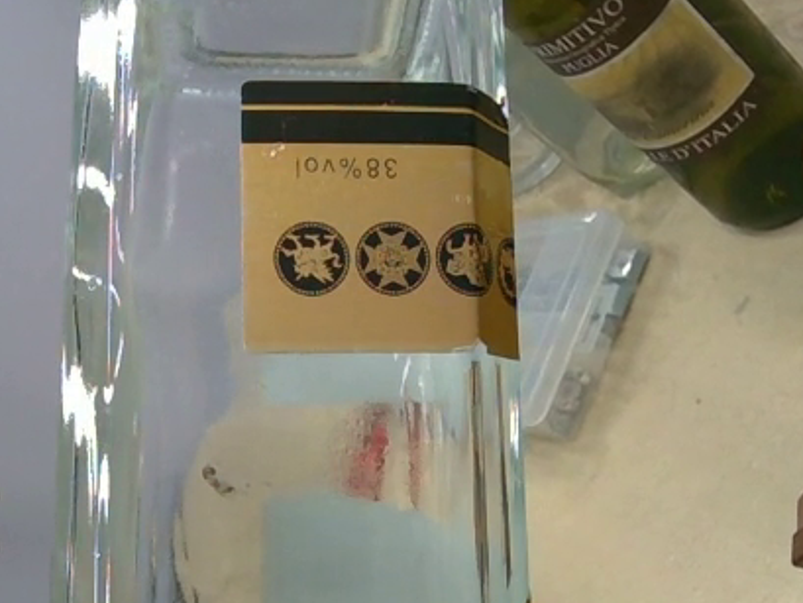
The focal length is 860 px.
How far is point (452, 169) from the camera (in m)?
0.11
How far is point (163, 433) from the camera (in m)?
0.11
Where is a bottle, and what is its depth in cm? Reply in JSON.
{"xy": [629, 14], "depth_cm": 35.3}
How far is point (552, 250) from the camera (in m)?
0.52
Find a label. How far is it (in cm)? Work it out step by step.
Location: (374, 158)
Edge pixels: (242, 220), (511, 220)
Apparent span = 511 - 242 = 269 px
Physical span ~ 3.6 cm
Distance from the camera = focal length * physical span / apparent span = 860 * 3.6 / 269 = 11.5 cm
